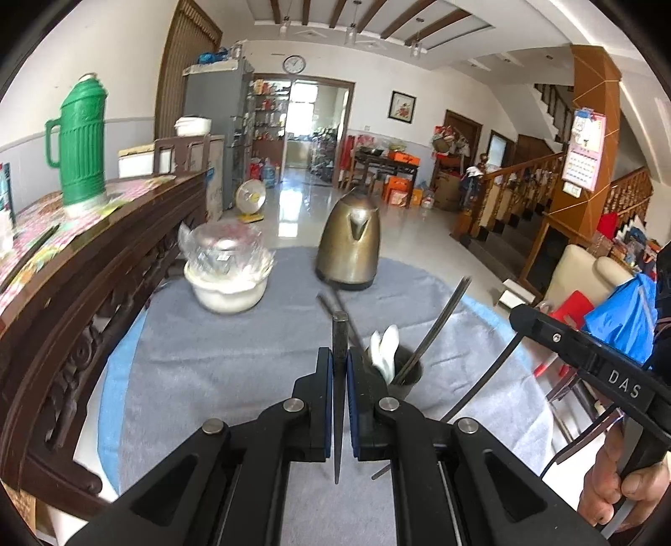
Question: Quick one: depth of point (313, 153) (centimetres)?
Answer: approx. 424.2 cm

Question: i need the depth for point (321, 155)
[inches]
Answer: approx. 168.1 in

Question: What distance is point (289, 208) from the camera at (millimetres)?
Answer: approx. 3020 mm

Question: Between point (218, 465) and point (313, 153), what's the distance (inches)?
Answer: approx. 192.5 in

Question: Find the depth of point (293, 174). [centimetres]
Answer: approx. 427.1 cm

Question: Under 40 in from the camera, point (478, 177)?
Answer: no

